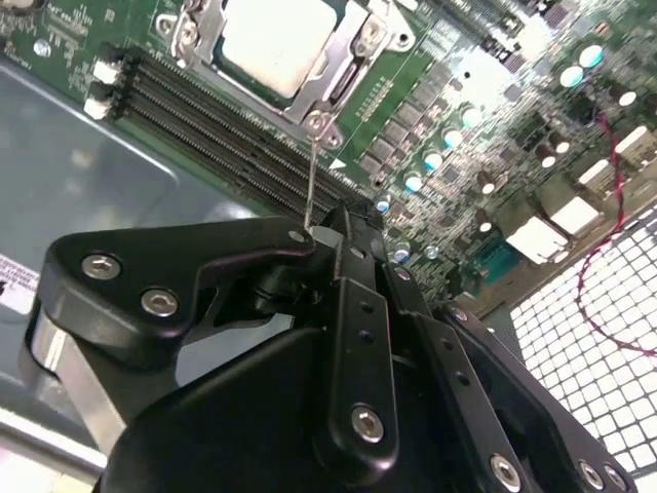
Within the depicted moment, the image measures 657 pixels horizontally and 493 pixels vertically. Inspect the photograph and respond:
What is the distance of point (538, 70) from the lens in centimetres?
17.4

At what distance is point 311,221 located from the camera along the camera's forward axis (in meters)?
0.23

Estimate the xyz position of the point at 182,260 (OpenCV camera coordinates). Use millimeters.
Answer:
(-28, 3, 80)

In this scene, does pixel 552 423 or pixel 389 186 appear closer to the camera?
pixel 552 423

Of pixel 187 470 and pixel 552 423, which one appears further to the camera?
pixel 552 423

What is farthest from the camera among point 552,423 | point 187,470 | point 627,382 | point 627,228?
point 627,228

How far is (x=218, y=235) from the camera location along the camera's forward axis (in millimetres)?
93

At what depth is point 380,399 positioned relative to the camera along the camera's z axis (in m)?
0.07

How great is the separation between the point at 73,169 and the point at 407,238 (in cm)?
17.1

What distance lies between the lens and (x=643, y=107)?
17.4 cm

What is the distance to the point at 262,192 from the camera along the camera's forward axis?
22.7cm

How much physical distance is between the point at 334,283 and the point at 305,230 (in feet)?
0.07

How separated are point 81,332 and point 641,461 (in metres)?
0.15

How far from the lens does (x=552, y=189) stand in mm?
190

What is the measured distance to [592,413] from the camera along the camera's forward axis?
5.40 inches

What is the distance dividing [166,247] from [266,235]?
2.7 centimetres

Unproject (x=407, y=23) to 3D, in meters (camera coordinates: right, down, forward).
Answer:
(0.034, -0.094, 0.171)

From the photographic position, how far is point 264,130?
20.8 centimetres

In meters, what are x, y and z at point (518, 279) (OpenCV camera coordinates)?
(0.098, 0.018, 0.206)

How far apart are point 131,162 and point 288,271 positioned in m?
0.15

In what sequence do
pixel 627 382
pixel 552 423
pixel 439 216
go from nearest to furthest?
pixel 552 423, pixel 627 382, pixel 439 216

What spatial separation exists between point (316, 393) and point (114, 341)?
0.112 ft

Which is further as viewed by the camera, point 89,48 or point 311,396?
point 89,48
